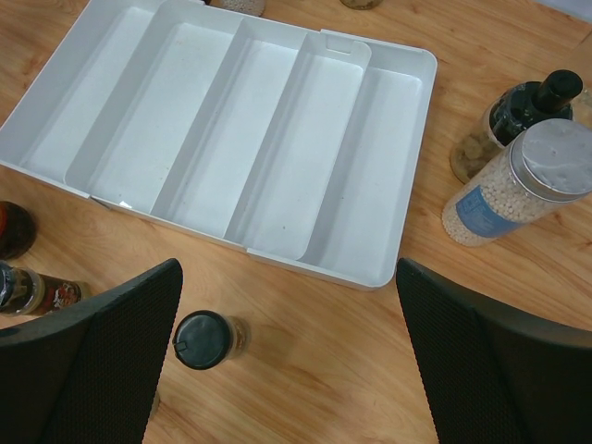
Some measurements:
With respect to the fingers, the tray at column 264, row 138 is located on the left.
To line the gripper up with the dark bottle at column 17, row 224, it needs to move 28.6 centimetres to the left.
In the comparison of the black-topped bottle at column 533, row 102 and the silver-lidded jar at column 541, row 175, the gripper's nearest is the silver-lidded jar.
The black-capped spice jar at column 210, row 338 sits 13.4 centimetres from the gripper's fingertips.
